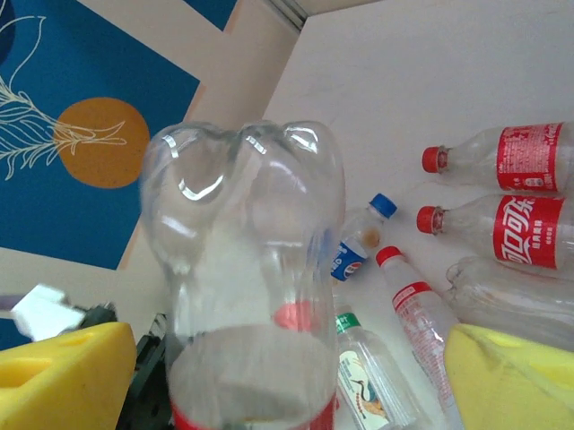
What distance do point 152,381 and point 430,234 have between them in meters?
0.335

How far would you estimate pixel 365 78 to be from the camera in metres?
0.564

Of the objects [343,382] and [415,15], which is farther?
[415,15]

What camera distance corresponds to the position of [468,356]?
3.27 inches

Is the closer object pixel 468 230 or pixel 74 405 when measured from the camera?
pixel 74 405

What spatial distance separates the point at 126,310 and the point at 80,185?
0.277m

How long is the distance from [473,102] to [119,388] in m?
0.466

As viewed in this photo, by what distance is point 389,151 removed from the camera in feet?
1.595

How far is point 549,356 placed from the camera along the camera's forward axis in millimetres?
72

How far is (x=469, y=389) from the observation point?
0.082m

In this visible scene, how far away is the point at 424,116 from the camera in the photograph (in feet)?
1.527

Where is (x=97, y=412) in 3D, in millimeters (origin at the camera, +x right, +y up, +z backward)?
(-42, -44, -78)

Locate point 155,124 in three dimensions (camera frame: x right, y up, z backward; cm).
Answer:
(-24.5, 17.1, -66.4)

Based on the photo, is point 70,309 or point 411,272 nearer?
point 70,309

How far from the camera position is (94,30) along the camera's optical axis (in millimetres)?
566

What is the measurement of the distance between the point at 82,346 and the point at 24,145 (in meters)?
0.614

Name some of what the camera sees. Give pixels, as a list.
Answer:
- held bottle [247,269]

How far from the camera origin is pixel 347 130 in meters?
0.555
